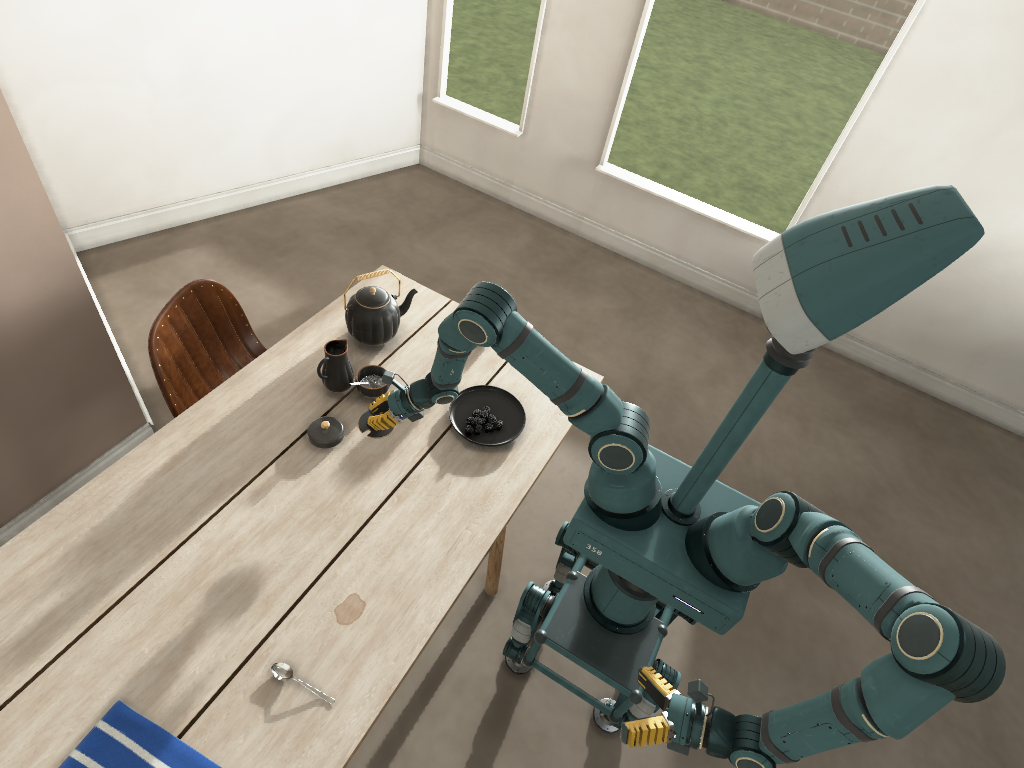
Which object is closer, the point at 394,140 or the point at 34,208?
the point at 34,208

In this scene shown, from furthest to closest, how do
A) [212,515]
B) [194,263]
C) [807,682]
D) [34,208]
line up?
[194,263] → [807,682] → [34,208] → [212,515]

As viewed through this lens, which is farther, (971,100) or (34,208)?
(971,100)

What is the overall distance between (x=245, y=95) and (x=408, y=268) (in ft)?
3.703

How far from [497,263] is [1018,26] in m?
2.349

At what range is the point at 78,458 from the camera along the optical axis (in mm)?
2000

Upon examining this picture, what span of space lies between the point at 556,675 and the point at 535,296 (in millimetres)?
2031

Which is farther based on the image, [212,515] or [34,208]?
[34,208]

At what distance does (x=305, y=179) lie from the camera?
3486mm

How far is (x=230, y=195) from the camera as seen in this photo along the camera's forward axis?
10.640 ft

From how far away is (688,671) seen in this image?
2032 millimetres

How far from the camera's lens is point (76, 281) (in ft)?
5.597

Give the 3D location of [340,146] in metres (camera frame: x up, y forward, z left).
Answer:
(1.373, 3.522, 0.992)

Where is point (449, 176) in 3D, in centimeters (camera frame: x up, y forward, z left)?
(133.5, 391.7, 40.2)

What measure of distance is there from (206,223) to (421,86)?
1479 mm

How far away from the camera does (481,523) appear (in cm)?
145.6

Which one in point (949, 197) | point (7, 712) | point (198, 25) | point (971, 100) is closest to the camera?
point (949, 197)

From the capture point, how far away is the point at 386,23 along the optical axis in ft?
10.610

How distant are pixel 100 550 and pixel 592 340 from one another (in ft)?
7.472

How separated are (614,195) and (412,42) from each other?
141.6 cm

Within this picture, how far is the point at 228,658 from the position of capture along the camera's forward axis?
1.172 m

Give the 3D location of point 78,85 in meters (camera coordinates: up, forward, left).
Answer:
(1.230, 2.510, 1.786)

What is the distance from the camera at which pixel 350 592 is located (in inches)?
50.97
